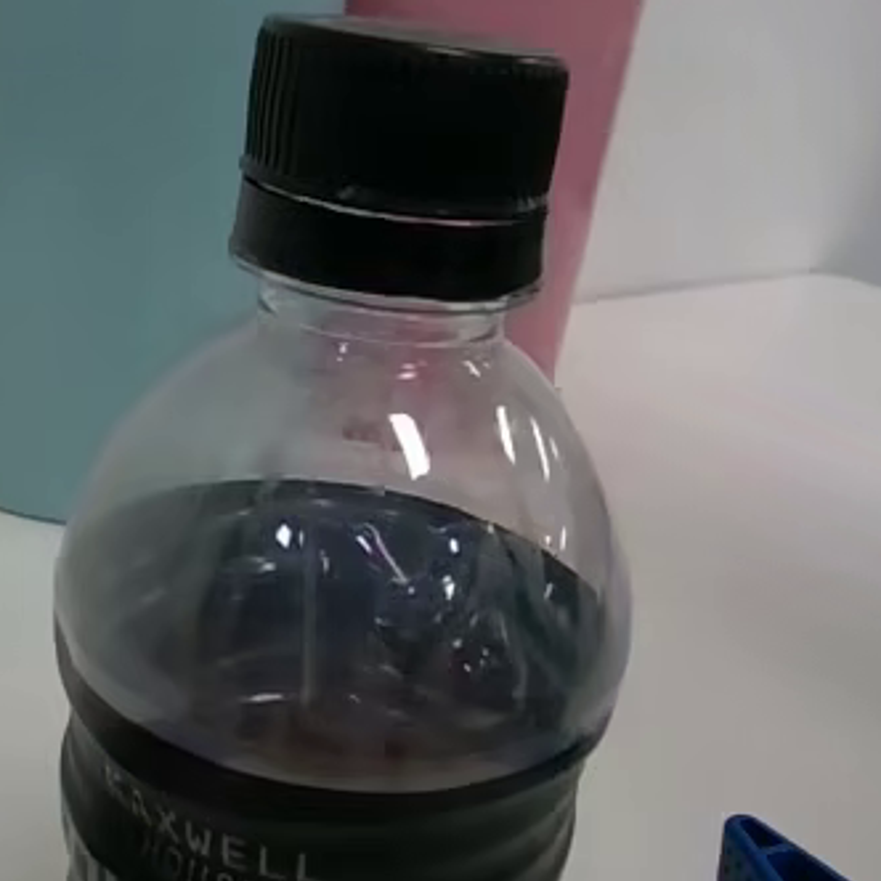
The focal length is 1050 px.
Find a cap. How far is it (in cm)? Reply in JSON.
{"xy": [380, 160], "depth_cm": 9.0}
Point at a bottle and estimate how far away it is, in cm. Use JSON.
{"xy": [340, 654], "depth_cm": 10.1}
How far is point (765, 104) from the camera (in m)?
0.747
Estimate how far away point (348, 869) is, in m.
0.107
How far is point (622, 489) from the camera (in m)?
0.461
